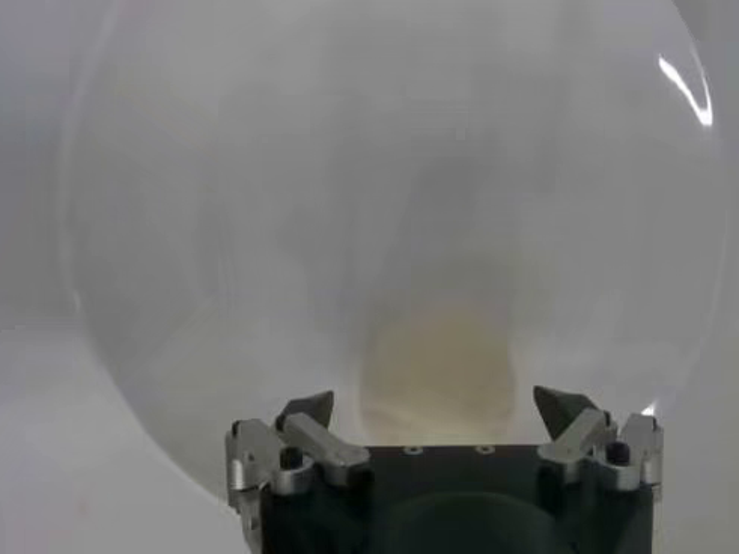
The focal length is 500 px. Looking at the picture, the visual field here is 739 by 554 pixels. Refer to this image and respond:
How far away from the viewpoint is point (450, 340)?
252 mm

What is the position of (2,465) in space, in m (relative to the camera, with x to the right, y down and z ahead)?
(-0.159, 0.082, 0.228)

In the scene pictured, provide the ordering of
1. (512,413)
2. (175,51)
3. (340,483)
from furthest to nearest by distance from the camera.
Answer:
(512,413) > (175,51) > (340,483)

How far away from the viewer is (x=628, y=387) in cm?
26.8

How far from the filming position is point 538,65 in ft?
0.788

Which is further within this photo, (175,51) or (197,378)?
(197,378)

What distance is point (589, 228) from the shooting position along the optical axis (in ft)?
0.839

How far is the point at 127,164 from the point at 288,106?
2.77 inches

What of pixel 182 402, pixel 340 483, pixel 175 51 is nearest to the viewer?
pixel 340 483

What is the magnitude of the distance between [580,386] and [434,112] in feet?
0.546

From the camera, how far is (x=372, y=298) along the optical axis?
0.243 meters

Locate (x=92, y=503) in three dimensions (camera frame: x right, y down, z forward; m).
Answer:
(-0.126, 0.103, 0.235)

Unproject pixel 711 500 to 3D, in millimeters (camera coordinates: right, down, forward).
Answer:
(224, 147, 301)

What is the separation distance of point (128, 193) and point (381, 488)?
0.153 metres

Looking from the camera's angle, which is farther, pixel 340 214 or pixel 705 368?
pixel 705 368

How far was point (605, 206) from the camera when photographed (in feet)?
0.837

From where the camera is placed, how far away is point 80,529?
235 millimetres

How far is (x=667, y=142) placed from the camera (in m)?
0.246

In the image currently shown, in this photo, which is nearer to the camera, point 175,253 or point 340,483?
point 340,483

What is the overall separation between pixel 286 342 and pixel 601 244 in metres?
0.172

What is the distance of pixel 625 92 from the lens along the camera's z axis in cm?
24.3

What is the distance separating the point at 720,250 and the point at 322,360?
0.732 feet

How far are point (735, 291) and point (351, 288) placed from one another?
0.236m
